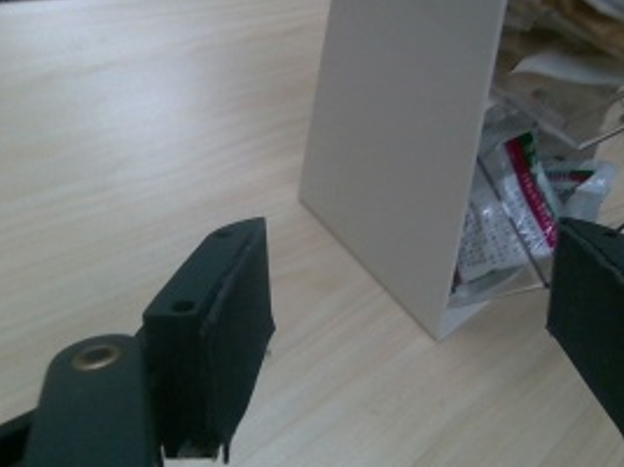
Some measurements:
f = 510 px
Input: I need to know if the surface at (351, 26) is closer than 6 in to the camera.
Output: no
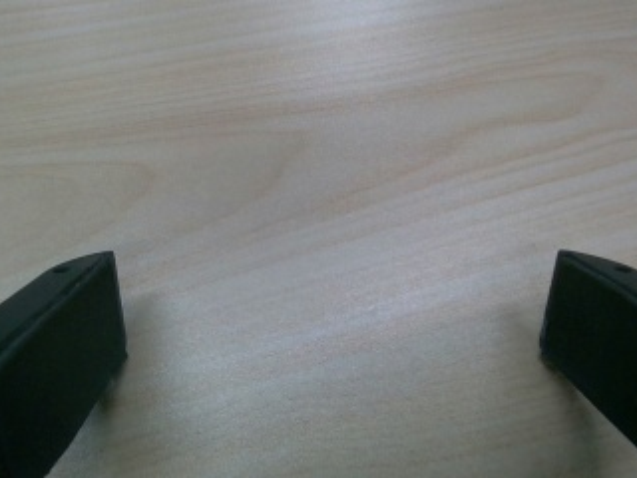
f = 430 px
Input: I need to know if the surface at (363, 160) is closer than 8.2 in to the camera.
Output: yes
